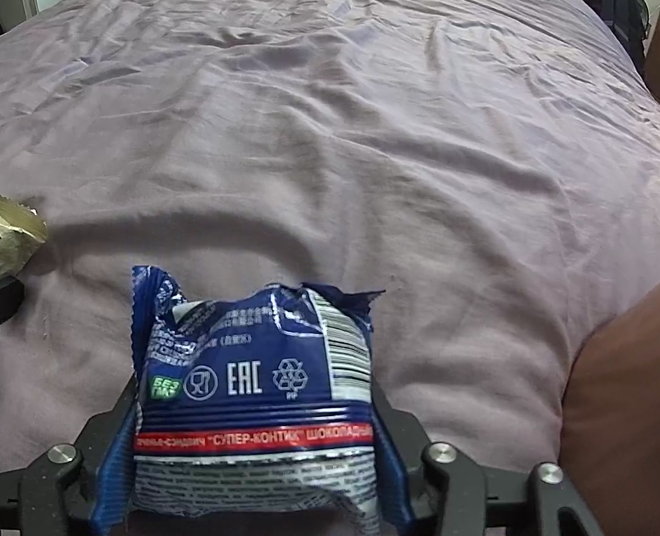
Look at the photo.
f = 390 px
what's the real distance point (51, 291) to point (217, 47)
246 mm

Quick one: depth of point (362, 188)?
165 mm

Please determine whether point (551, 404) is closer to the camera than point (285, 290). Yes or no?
no

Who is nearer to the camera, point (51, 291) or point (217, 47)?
point (51, 291)

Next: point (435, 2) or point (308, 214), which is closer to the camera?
point (308, 214)

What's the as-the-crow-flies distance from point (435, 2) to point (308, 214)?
572 mm

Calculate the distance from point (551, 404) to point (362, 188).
121 mm

